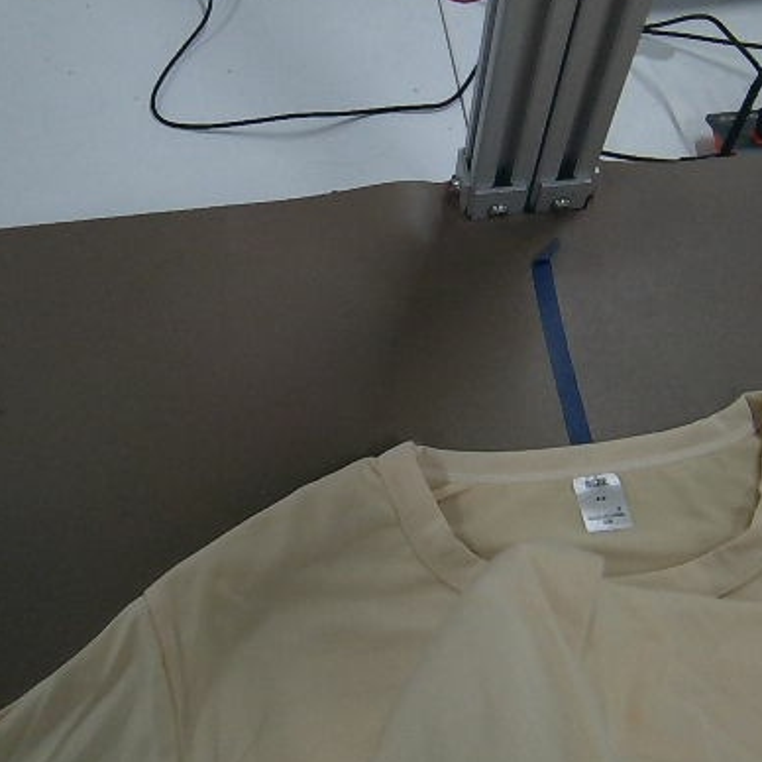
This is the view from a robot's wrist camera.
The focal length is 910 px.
Cutting away the image from the bottom up, is the neck label located at column 598, row 499 gone before the aluminium post located at column 539, row 44? Answer: yes
Which of the aluminium post located at column 539, row 44 or the neck label located at column 598, row 499 would a wiper moving downward from the image's top border reach sooner? Answer: the aluminium post
